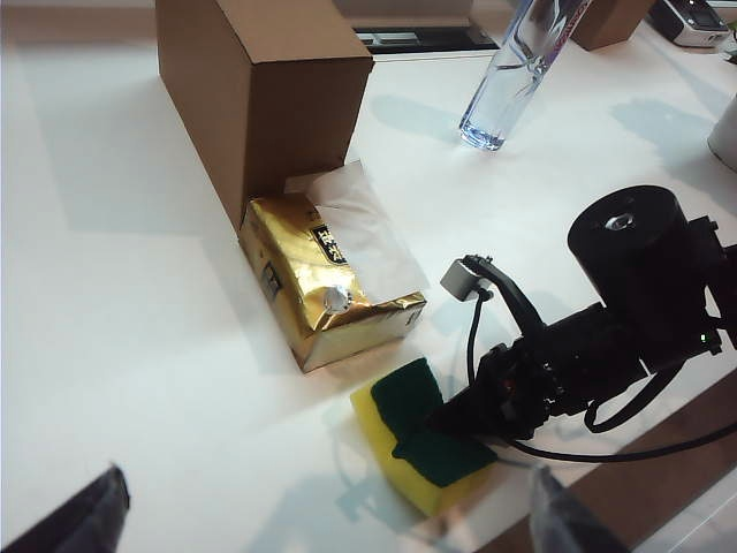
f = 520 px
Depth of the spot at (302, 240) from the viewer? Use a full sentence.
Looking through the camera, the spot at (302, 240) is about 40.1 centimeters away.
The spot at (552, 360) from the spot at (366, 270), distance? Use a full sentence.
The Euclidean distance from the spot at (552, 360) to the spot at (366, 270) measures 15.0 centimeters.
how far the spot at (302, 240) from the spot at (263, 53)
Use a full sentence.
Measured point to point, the spot at (302, 240) and the spot at (263, 53) are 13.2 centimeters apart.
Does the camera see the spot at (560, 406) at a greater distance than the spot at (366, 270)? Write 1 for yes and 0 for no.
0
